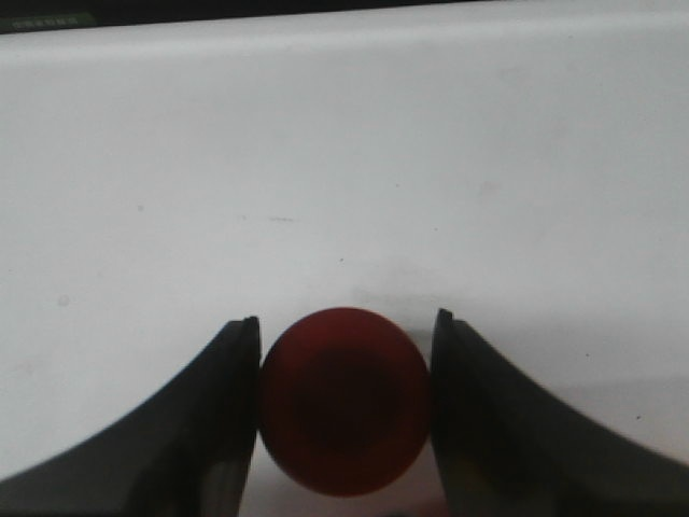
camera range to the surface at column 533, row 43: 22.9 cm
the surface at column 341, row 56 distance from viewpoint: 22.8 cm
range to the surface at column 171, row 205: 20.9 cm
